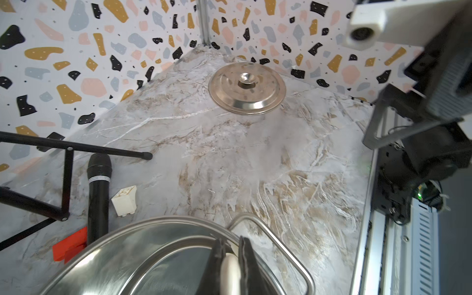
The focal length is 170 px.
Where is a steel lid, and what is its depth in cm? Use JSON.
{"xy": [246, 87], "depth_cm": 54.9}
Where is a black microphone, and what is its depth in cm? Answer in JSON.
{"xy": [99, 170], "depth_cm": 35.9}
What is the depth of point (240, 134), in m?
0.467
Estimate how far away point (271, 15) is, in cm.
57.7
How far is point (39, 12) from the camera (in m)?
0.337
